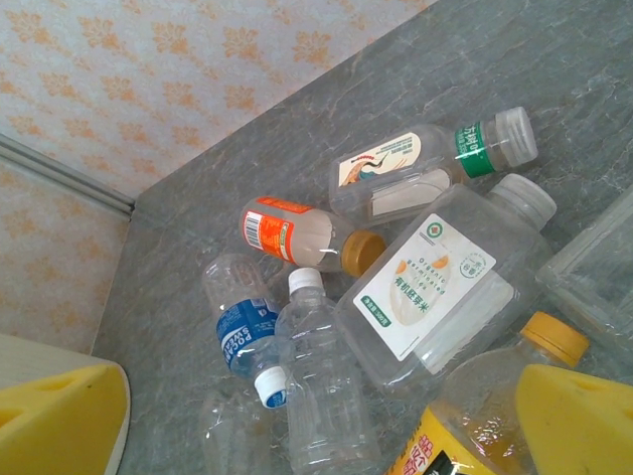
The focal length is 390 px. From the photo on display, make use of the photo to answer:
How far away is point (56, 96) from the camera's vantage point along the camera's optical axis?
0.62 meters

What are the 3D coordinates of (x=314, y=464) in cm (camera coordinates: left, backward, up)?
(0.1, -25.2, -14.6)

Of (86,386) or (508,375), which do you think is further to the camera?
(508,375)

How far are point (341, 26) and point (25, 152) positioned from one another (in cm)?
63.2

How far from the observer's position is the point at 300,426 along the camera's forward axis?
27.0 centimetres

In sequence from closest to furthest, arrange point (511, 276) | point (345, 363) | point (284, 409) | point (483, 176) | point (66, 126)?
point (511, 276)
point (345, 363)
point (483, 176)
point (284, 409)
point (66, 126)

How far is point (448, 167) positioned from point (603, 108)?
11.7 cm

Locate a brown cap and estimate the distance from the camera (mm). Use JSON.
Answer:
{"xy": [363, 254], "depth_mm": 321}

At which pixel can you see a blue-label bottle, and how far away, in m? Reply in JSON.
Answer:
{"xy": [240, 329], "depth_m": 0.344}

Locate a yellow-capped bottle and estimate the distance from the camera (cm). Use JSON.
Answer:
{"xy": [506, 389], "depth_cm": 20.7}

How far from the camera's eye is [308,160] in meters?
0.49

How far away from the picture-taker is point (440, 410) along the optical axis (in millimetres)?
217

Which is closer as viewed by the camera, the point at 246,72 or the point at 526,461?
the point at 526,461

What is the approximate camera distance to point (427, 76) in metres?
0.41

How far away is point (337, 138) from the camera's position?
46.6 cm

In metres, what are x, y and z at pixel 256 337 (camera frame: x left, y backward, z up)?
(0.052, -0.339, -0.086)

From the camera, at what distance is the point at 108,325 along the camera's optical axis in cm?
66.5

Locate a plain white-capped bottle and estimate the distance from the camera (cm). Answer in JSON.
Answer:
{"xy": [320, 370], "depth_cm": 28.7}

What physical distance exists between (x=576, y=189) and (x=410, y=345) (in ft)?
0.53

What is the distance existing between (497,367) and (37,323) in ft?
2.53

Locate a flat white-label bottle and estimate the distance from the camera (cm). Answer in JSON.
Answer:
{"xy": [436, 289], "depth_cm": 25.3}

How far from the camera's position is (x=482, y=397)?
210 mm

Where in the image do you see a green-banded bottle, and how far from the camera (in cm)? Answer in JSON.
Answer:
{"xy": [426, 163], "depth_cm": 29.5}
